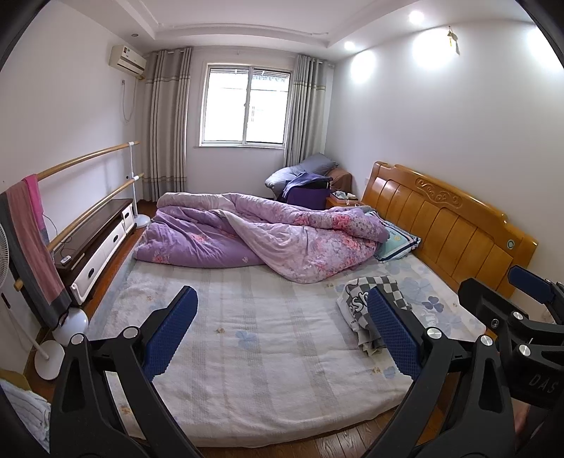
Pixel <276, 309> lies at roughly 3.2 ft from the camera.
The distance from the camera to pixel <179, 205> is 5.3 ft.
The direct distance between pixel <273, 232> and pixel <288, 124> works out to 8.8 ft.
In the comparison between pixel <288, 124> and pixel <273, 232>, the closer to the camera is pixel <273, 232>.
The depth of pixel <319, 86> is 10.6 ft.
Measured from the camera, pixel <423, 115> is 4.9 ft away.
